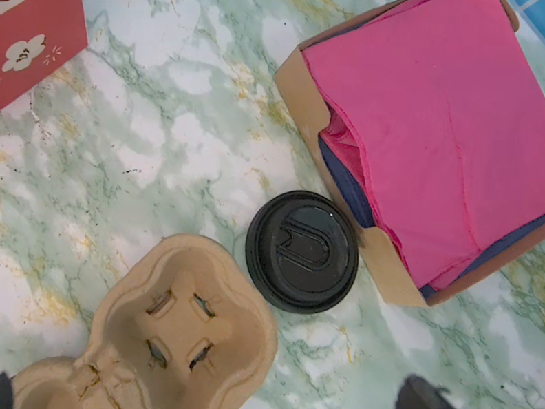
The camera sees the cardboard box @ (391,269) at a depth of 39.0 cm.
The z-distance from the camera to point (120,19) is 37.4 cm.
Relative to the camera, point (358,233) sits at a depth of 40.4 cm.
